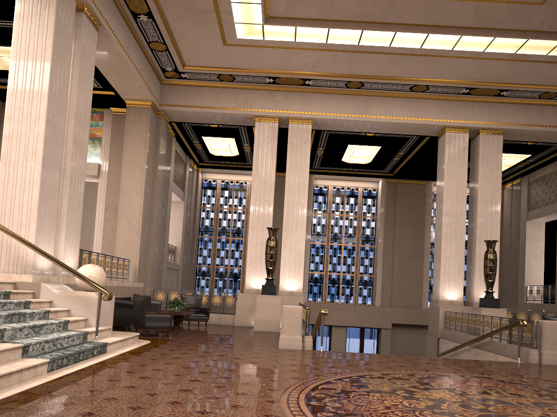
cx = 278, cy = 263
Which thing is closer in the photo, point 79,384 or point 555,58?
point 79,384

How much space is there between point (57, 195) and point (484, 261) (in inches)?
416

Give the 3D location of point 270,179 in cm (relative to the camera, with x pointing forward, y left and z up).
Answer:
(1445, 25, 252)

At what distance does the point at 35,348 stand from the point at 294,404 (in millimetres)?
3185

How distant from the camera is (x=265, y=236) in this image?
14347mm

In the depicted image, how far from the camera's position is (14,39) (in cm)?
809

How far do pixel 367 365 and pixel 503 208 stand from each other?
1664 centimetres

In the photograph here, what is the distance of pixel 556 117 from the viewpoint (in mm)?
14363

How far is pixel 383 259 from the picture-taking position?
69.0 ft

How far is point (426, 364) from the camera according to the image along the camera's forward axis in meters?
7.86

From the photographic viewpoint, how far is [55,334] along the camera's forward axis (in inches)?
254

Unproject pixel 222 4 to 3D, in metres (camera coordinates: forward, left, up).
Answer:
(10.57, 1.23, 5.72)

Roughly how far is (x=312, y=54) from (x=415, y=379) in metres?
9.41

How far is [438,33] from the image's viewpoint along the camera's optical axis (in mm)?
11214

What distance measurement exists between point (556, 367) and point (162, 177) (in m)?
11.7

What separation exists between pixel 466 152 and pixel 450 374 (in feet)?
31.4

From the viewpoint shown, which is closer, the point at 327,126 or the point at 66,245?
the point at 66,245

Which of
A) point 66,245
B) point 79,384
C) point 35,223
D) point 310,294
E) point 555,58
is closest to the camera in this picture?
point 79,384

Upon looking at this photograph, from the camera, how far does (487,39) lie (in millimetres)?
11367

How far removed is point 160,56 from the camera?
12.9m

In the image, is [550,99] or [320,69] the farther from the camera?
[550,99]

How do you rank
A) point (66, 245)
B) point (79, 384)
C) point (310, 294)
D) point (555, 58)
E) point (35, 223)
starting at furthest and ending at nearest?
point (310, 294) > point (555, 58) > point (66, 245) > point (35, 223) > point (79, 384)

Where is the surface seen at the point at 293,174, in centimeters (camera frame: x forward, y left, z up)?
(1446, -45, 270)
